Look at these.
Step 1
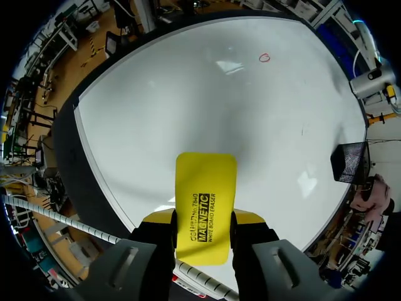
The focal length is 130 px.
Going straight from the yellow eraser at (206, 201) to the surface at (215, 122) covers 12.1 centimeters.
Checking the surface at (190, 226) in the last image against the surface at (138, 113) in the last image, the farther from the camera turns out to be the surface at (138, 113) in the last image.
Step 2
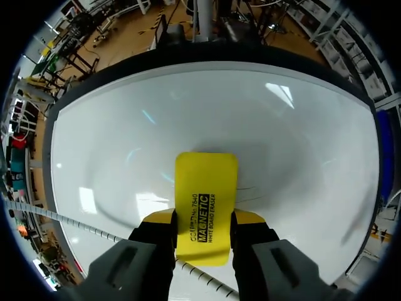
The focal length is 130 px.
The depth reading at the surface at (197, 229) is 8.7 centimeters.
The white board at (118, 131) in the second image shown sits 13.5 centimeters from the camera.
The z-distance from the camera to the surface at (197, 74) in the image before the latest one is 18.3 centimeters.
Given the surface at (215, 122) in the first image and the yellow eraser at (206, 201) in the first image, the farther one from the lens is the surface at (215, 122) in the first image.
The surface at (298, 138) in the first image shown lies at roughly 19.0 centimeters from the camera.
